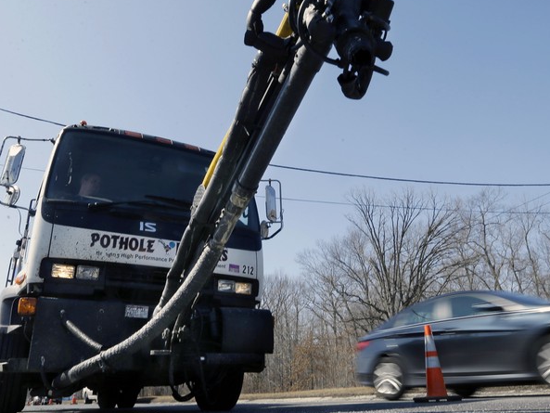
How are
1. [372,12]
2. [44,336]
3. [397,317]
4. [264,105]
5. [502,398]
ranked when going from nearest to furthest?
[372,12] → [264,105] → [44,336] → [502,398] → [397,317]

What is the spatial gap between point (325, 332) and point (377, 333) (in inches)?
1298

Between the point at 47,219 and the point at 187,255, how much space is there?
128 cm

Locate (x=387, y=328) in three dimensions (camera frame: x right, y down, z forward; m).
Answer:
(1.74, 1.88, 8.35)

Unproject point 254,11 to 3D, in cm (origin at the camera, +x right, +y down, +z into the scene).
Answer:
(-12, -111, 308)

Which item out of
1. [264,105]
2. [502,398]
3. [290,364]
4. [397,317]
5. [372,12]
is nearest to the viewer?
[372,12]

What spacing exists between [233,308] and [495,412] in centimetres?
239

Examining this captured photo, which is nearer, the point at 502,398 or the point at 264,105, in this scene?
the point at 264,105

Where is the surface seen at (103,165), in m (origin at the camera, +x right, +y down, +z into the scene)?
(-1.66, -0.40, 5.39)

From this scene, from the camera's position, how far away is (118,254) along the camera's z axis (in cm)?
497

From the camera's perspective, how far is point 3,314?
481 cm

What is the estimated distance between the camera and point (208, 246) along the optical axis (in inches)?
157

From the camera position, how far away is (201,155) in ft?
19.6

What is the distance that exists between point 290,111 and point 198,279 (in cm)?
162

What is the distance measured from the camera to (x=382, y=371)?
801 centimetres

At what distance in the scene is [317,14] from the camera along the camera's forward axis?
2.69 m

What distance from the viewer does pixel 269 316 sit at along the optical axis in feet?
17.5

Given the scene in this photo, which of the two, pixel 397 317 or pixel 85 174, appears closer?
pixel 85 174

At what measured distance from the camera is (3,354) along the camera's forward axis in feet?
14.8

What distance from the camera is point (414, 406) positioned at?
17.8 feet

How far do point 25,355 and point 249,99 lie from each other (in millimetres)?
2867

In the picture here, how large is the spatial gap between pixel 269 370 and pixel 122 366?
3843cm
